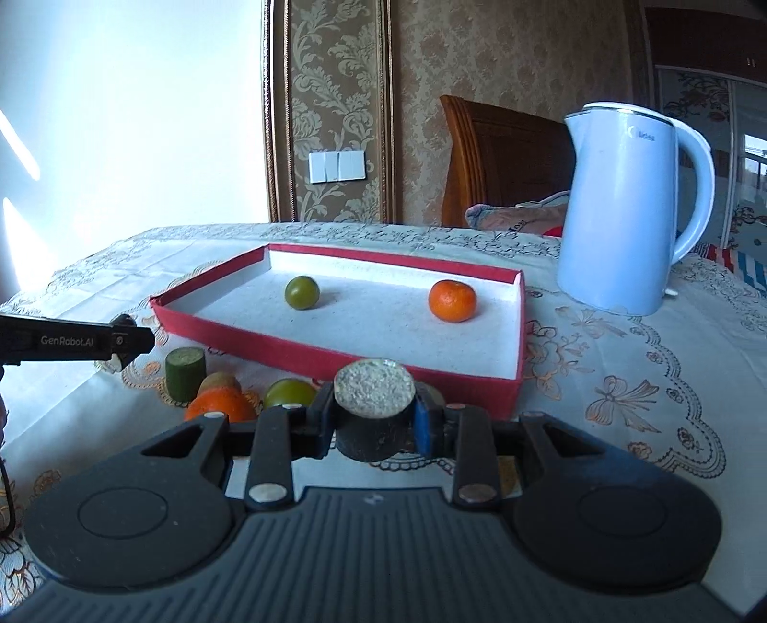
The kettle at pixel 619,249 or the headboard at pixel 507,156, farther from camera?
The headboard
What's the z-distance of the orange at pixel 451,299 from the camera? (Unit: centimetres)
30.1cm
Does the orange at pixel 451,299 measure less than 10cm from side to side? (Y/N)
Y
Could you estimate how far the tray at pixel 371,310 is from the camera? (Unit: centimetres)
34.1cm
